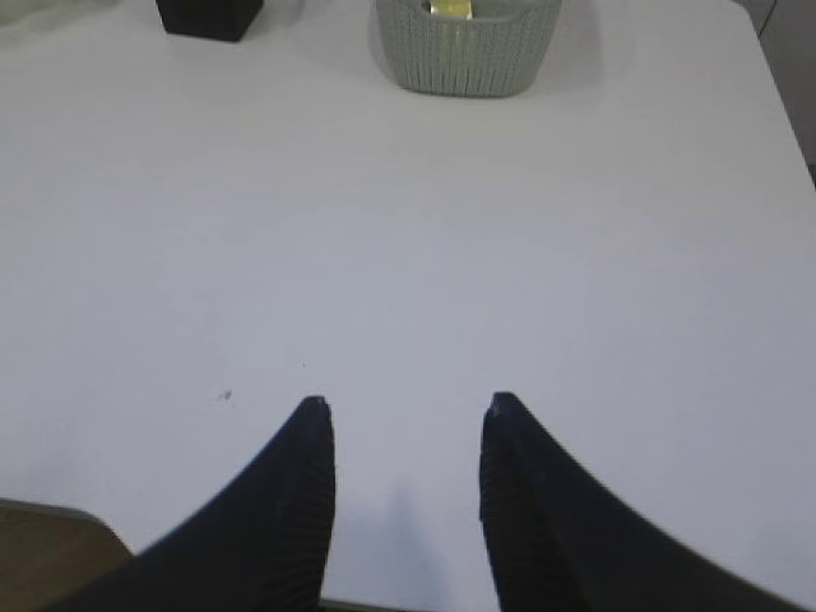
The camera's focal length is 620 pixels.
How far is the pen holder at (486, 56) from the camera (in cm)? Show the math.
True size ≈ 13.0 cm
Opposite edges: (384, 48), (546, 48)
Size in the image = 546 − 384 = 162 px
Distance from the camera = focal length × true size ÷ size in the image = 620 × 13.0 ÷ 162 = 49.8 cm
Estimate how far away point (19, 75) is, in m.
0.55
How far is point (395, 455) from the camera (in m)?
0.34
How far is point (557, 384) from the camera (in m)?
0.37
